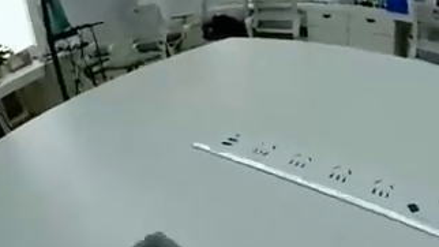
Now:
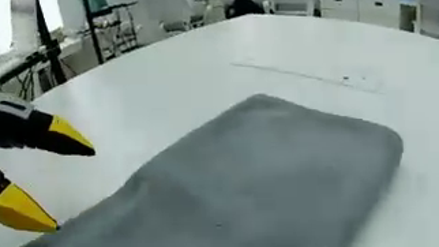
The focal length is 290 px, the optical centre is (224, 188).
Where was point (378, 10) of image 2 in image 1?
[370, 27]
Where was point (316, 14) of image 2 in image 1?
[303, 33]
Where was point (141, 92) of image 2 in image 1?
[41, 215]
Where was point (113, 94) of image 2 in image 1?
[11, 207]
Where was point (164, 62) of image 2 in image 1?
[97, 130]
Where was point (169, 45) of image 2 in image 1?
[117, 91]
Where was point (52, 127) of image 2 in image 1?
out of view
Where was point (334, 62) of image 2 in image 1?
[376, 149]
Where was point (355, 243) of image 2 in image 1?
out of view
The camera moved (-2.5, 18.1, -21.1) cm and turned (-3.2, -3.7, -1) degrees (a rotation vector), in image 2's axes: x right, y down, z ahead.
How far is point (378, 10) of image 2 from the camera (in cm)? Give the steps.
Match in image 1: (370, 27)
Lens distortion: too large to triangulate
Depth: about 192.1 cm
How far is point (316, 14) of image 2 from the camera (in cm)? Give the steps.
Match in image 1: (303, 33)
Lens distortion: too large to triangulate
Depth: about 240.1 cm
